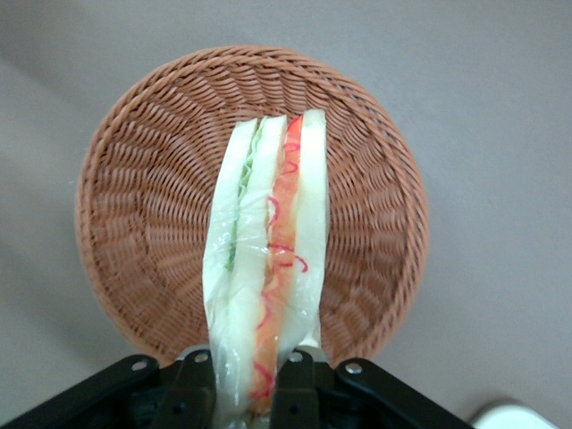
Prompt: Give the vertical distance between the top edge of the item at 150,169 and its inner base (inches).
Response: 1.9 in

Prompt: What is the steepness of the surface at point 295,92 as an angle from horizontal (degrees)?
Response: 59°

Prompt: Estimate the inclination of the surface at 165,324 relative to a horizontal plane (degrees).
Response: 56°

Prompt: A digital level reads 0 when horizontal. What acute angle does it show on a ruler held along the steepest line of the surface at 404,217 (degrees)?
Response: 66°

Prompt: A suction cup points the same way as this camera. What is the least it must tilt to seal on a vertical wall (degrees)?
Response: 79°

